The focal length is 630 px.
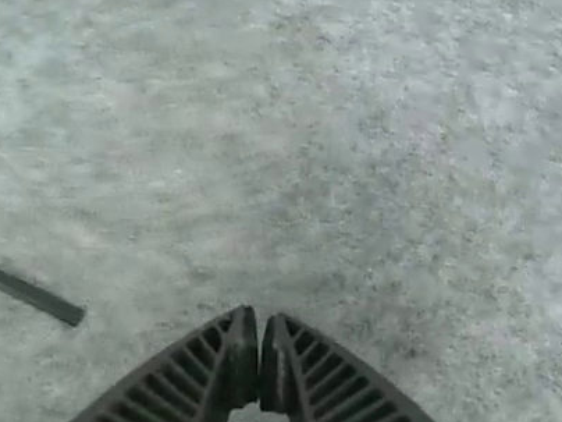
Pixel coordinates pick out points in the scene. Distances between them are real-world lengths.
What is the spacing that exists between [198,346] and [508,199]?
125 mm

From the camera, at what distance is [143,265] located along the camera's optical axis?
0.17 m

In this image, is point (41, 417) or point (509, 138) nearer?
point (41, 417)

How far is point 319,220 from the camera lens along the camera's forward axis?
0.19m

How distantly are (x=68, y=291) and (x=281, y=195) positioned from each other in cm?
6.5

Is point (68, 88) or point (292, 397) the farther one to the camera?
point (68, 88)

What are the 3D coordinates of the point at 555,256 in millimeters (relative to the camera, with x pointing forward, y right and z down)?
(194, 86, 14)

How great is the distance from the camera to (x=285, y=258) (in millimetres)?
181

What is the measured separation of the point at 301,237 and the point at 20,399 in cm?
8.4

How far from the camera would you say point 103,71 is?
19.9cm

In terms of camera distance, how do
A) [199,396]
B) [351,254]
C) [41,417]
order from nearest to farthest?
[199,396], [41,417], [351,254]

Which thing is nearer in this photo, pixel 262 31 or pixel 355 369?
pixel 355 369

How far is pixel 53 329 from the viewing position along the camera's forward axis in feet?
0.54

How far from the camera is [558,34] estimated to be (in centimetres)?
23.5

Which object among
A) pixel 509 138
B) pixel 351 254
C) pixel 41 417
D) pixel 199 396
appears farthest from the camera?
pixel 509 138

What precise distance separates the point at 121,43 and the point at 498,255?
137 millimetres

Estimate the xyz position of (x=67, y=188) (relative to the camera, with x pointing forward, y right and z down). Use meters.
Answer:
(0.181, -0.060, -0.006)

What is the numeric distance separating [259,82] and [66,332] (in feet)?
0.32

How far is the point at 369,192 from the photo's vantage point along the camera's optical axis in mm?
194

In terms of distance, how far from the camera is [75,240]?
17.5 centimetres

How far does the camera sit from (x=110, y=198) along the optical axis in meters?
0.18

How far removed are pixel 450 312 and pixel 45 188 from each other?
121 mm

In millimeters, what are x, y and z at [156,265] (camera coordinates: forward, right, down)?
(175, -34, 15)
